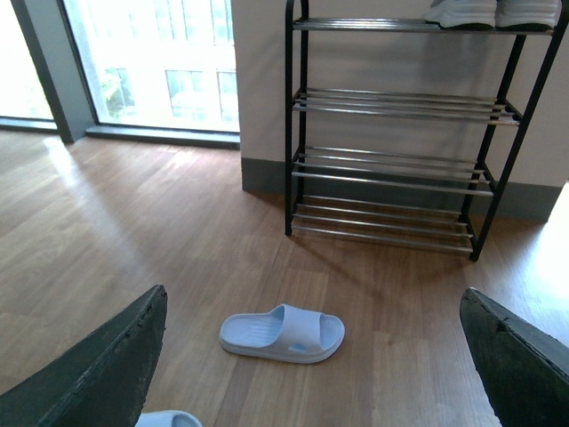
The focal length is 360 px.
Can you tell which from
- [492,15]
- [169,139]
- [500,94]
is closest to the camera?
[492,15]

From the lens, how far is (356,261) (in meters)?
0.90

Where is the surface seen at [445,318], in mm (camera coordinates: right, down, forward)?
(341, 212, 745)

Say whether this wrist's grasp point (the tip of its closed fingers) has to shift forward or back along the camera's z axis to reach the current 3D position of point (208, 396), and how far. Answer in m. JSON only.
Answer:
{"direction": "forward", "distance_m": 0.511}

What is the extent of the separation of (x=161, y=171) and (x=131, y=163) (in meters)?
0.16

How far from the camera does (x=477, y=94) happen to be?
907mm

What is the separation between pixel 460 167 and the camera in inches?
41.50

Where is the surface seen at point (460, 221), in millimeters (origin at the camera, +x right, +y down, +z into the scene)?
(524, 13, 1052)

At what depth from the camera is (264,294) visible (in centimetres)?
80.3

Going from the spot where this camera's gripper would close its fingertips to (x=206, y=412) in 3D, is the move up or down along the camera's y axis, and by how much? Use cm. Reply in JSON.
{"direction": "down", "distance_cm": 30.2}

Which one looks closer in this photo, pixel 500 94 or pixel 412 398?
pixel 412 398

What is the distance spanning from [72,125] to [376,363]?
5.334ft

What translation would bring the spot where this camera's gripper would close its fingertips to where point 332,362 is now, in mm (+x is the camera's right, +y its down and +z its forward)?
(81, 249, 561)

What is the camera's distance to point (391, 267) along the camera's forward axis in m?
0.88

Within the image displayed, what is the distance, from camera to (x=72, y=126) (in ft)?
5.24

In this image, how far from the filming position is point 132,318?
8.1cm

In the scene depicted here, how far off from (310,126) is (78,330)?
810 millimetres

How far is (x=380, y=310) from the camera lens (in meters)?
0.76

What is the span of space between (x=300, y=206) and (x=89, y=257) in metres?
0.61

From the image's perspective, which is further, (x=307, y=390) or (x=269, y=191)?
(x=269, y=191)

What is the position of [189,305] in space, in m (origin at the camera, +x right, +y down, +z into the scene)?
(-0.208, 0.193, 0.775)

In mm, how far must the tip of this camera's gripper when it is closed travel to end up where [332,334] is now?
627

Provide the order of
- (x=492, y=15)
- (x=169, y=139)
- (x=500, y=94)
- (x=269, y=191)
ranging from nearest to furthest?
(x=492, y=15) → (x=500, y=94) → (x=269, y=191) → (x=169, y=139)

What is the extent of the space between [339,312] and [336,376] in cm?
14.9

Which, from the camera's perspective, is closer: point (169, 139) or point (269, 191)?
point (269, 191)

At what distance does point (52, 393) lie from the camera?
6.1cm

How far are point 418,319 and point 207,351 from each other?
17.16 inches
